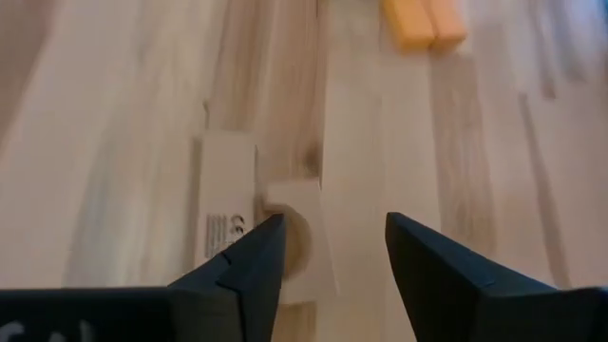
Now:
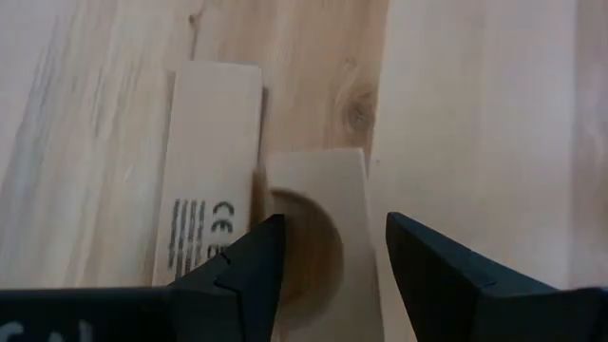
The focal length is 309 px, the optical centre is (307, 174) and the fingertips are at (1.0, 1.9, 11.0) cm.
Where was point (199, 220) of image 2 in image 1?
[223, 228]
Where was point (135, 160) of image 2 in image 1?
[173, 193]
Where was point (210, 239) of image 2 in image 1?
[230, 239]
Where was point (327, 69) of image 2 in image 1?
[291, 133]
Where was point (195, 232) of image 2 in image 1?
[221, 235]
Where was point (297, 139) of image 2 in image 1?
[276, 176]
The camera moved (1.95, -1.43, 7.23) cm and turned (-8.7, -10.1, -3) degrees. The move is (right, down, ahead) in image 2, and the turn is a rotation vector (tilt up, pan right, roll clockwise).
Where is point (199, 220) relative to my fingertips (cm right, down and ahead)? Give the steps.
Same point in image 1: (223, 228)
Lens distortion: small
With the camera's turn undone = (223, 228) rotated by (8.7, 10.1, 3) degrees = (279, 177)
Parallax in x = 279 - 199 = 80 px
Pixels from centre = 279 - 307 = -28 px
Depth = (focal length × move right - pixels from centre × move ahead) / parallax = (309 × 1.95 - (-28) × 7.23) / 80 = (602.55 - (-202.44)) / 80 = 804.99 / 80 = 10.1 cm
Right of the camera = (x - centre x) × depth / focal length = (199 - 307) × 10.1 / 309 = -3.5 cm
Down from the camera = (y - centre y) × depth / focal length = (220 - 174) × 10.1 / 309 = 1.5 cm
Offset = (right, down, depth) - fingertips = (-3.5, 1.5, 10.1) - (1.0, 1.9, 11.0) = (-4.5, -0.4, -0.9) cm
Is that point where the fingertips would close? maybe
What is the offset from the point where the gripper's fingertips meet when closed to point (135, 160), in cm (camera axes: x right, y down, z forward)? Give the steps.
Same point in image 1: (173, 193)
Lens distortion: small
With the camera's turn undone = (173, 193) rotated by (8.7, 10.1, 3) degrees = (234, 141)
Parallax in x = 234 - 135 = 99 px
Pixels from centre = 234 - 307 = -73 px
Depth = (focal length × move right - pixels from centre × move ahead) / parallax = (309 × 1.95 - (-73) × 7.23) / 99 = (602.55 - (-527.79)) / 99 = 1130.34 / 99 = 11.4 cm
Right of the camera = (x - centre x) × depth / focal length = (135 - 307) × 11.4 / 309 = -6.3 cm
Down from the camera = (y - centre y) × depth / focal length = (160 - 174) × 11.4 / 309 = -0.5 cm
Offset = (right, down, depth) - fingertips = (-6.3, -0.5, 11.4) - (1.0, 1.9, 11.0) = (-7.3, -2.4, 0.4) cm
Is that point where the fingertips would close? no
